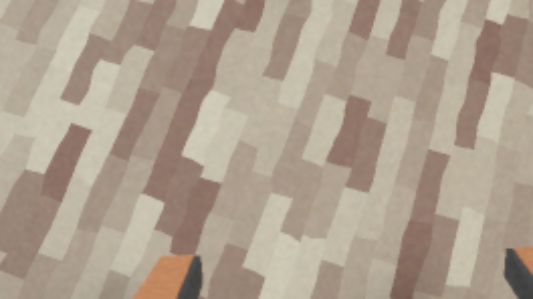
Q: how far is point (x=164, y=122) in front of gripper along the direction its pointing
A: The axial distance from the jaws to point (x=164, y=122) is 63 millimetres.
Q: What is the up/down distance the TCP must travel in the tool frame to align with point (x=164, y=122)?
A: The TCP, moving up or down in the tool frame to center on point (x=164, y=122), needs to go 27 millimetres up.
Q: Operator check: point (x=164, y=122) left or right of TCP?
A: The lateral correction needed for point (x=164, y=122) is to the left.
